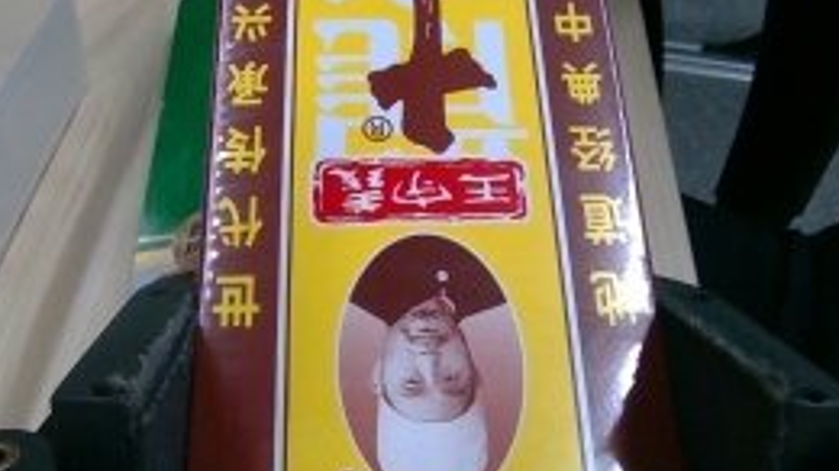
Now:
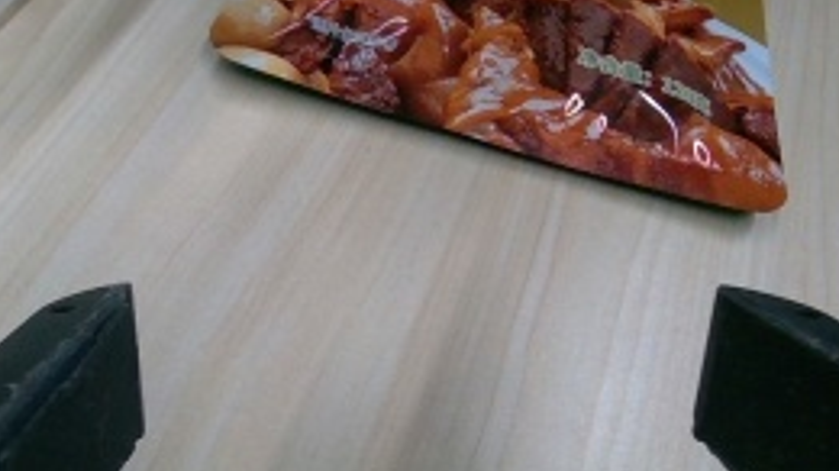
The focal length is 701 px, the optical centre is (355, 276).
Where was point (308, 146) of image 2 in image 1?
out of view
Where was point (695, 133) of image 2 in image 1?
hidden
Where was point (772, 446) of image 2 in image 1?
on the gripper
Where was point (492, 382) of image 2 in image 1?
out of view
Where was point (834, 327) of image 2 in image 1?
on the gripper
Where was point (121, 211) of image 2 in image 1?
out of view
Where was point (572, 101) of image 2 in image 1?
hidden
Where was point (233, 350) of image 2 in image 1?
out of view
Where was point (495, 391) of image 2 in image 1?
out of view
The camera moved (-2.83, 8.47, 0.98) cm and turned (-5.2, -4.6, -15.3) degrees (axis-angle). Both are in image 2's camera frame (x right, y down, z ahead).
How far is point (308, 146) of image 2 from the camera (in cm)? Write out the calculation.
Match in image 1: out of view, so can't triangulate
Depth by eye ≈ 18.5 cm
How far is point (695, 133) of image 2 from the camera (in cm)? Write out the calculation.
Match in image 1: hidden, so can't triangulate
Depth by eye ≈ 19.0 cm
